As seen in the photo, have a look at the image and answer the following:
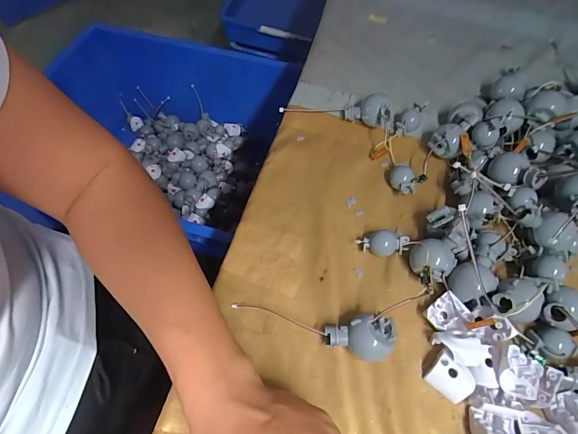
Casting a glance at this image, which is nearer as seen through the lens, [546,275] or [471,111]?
[546,275]

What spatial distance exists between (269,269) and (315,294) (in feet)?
0.153

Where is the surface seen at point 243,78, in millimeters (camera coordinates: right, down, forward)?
(-99, -304, 822)

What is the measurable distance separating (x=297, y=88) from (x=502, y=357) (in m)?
0.382

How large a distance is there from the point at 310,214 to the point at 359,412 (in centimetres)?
17.9

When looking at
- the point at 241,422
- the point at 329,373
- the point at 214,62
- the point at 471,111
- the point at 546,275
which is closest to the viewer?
the point at 241,422

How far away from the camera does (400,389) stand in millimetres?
288

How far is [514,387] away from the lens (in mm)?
286

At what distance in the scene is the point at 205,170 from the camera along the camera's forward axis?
77.6 centimetres

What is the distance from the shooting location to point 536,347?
0.309m

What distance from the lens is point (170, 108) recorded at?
89.5 cm

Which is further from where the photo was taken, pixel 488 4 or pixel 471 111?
pixel 488 4

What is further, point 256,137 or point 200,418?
point 256,137

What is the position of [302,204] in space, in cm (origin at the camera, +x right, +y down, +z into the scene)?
(1.3, -1.3, 38.1)

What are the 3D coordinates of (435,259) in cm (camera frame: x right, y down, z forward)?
(12.8, 3.7, 32.6)

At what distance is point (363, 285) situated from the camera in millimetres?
337

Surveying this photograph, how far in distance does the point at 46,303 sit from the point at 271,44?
4.043ft

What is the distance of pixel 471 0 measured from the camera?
784 millimetres

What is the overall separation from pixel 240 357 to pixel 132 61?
2.810ft

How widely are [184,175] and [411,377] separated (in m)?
0.602

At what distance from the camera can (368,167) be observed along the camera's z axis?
16.45 inches

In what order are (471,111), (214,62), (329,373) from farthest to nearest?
(214,62) → (471,111) → (329,373)

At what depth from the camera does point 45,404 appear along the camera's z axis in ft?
0.934
